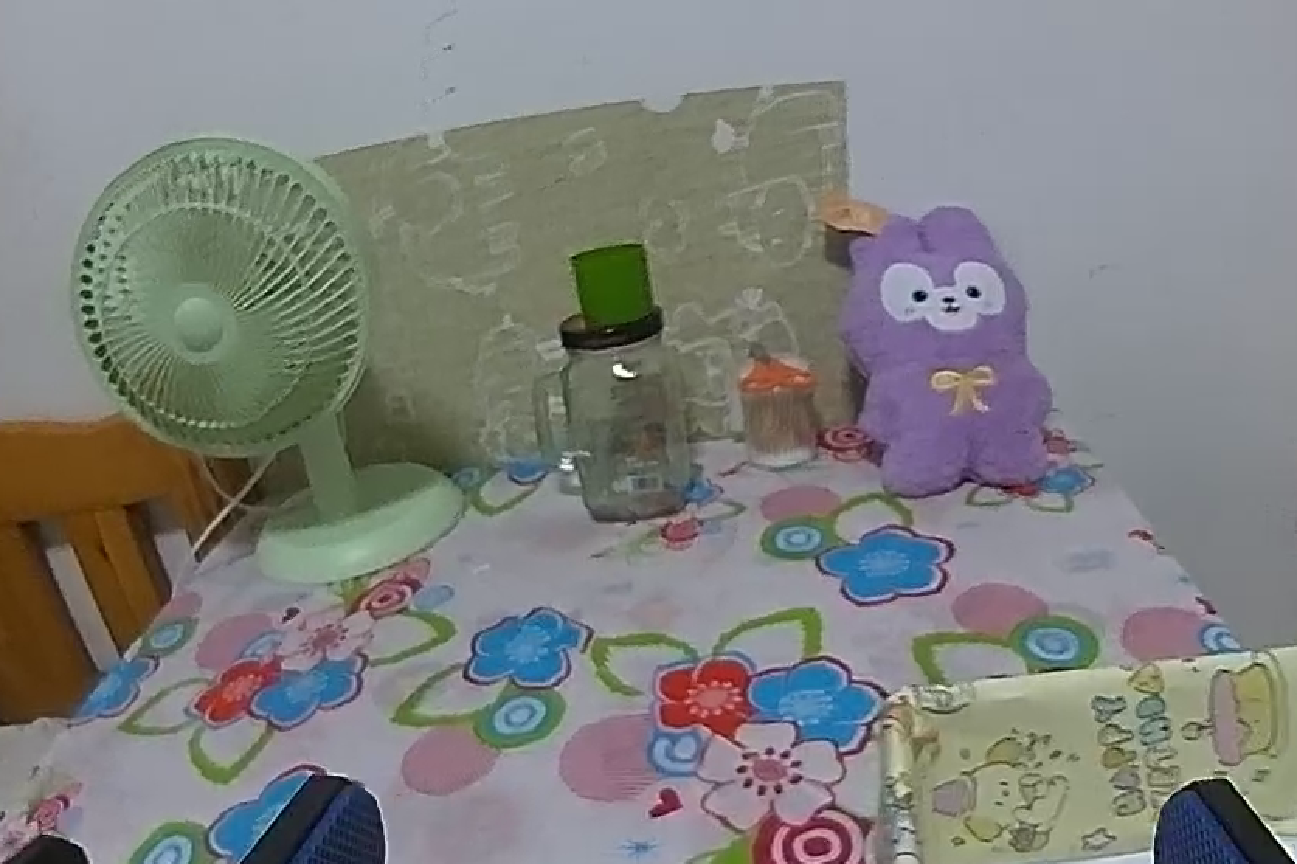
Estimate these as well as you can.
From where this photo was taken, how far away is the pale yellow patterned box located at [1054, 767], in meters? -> 0.316 m.
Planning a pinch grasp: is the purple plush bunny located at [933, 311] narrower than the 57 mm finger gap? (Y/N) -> N.
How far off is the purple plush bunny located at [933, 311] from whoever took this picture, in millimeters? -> 657 mm.
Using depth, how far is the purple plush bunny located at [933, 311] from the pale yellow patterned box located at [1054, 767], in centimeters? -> 41.3 cm.
